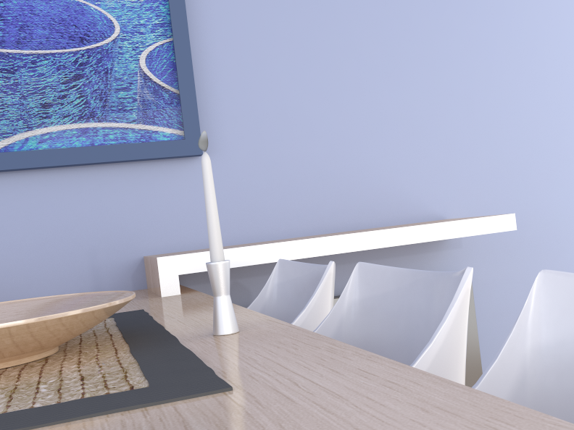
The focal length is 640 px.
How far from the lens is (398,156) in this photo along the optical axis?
2733 mm

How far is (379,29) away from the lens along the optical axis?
274 centimetres

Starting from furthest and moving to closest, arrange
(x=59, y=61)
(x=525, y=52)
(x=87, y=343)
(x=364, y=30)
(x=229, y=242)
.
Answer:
(x=525, y=52) → (x=364, y=30) → (x=229, y=242) → (x=59, y=61) → (x=87, y=343)

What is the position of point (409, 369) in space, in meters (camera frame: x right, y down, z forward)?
(0.13, 0.17, 0.69)

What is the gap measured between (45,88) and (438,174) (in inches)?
63.6

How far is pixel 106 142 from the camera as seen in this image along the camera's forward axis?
7.57 ft

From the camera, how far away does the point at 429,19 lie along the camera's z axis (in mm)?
2811

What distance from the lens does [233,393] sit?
0.67 metres

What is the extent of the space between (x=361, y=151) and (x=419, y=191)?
12.4 inches

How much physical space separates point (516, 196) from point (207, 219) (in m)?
2.15

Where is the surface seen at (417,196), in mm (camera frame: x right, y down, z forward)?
(558, -79, 2750)

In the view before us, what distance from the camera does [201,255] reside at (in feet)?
6.54

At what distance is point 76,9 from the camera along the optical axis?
2301 mm

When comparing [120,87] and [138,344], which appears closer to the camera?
[138,344]

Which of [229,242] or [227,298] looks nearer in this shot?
[227,298]

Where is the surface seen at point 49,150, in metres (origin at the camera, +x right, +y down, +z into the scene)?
(-0.83, -0.23, 2.24)

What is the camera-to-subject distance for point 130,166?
7.86 ft

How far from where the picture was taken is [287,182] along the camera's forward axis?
2577 millimetres

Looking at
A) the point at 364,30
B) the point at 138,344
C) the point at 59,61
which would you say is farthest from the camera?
the point at 364,30

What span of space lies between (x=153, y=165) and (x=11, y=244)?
573mm

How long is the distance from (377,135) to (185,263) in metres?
1.12

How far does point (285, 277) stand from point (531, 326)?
1.15m

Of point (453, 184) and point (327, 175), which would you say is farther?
point (453, 184)
